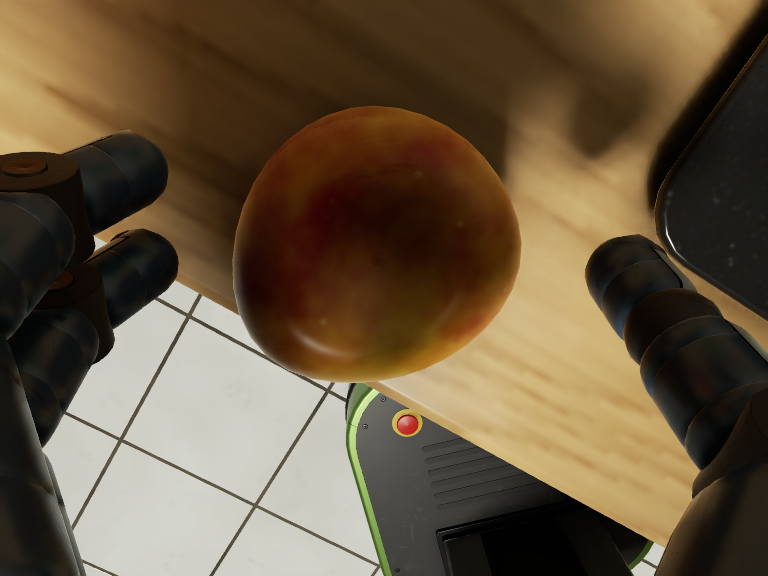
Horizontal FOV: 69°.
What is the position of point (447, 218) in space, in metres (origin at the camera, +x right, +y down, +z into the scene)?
(0.013, -0.014, 0.115)

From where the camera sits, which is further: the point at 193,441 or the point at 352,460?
the point at 193,441

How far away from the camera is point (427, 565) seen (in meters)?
0.93

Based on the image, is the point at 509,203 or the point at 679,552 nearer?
the point at 679,552

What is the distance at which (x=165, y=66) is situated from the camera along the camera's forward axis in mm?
163

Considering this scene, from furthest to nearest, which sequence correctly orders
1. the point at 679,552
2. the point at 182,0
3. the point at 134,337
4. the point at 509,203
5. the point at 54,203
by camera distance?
the point at 134,337 > the point at 182,0 > the point at 509,203 > the point at 54,203 > the point at 679,552

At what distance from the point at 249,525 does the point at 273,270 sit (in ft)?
4.03

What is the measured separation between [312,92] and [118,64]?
5.7 cm

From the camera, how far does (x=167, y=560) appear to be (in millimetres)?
1213

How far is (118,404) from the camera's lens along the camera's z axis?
3.661ft

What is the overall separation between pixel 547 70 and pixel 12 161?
141 millimetres

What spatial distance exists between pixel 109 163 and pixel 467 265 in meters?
0.07

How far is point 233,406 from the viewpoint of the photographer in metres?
1.12

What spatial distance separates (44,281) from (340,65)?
11.0 centimetres

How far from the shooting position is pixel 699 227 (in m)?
0.16

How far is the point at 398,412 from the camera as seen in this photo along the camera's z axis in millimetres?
856

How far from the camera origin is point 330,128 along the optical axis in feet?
0.40

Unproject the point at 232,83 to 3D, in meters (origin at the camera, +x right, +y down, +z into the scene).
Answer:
(-0.045, -0.061, 0.165)

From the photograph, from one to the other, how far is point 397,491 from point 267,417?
1.179ft

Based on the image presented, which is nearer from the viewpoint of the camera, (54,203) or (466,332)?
(54,203)

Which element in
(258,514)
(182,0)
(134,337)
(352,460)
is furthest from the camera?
(258,514)

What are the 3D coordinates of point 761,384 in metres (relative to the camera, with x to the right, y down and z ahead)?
(0.057, 0.015, 0.084)

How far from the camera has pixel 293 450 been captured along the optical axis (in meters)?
1.15
